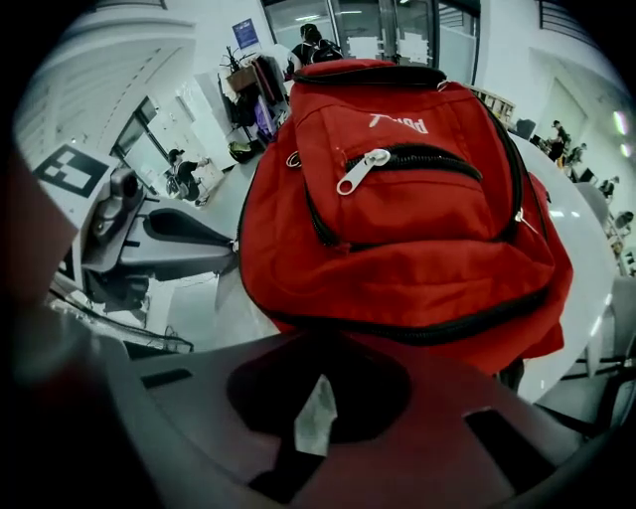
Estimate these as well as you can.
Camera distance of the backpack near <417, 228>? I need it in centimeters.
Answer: 9.4 centimeters.
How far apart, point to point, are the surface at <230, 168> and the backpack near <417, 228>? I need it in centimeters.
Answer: 307.8 centimeters.
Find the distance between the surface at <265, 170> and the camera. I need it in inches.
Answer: 6.8 inches.
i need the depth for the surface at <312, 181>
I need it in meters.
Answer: 0.122 meters.
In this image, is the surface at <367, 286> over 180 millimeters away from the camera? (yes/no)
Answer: No.
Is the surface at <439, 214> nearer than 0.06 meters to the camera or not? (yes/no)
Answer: No.
